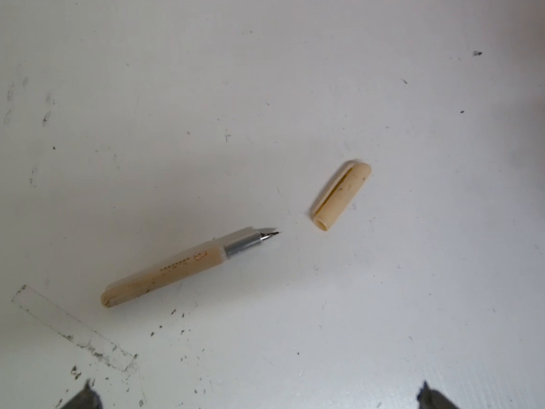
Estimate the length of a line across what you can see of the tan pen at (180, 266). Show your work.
True size ≈ 12.1 cm
Edge pixels: (101, 298), (273, 229)
Size in the image = √((273 - 101)² + (298 - 229)²) = 185 px
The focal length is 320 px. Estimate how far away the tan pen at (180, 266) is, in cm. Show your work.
Distance = focal length × true size / size in the image = 320 × 12.1 / 185 = 20.9 cm
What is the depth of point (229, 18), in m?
0.257
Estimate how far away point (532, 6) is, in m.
0.300
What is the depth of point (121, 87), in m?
0.235
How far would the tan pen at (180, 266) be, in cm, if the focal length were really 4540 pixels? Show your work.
Distance = focal length × true size / size in the image = 4540 × 12.1 / 185 = 296.9 cm
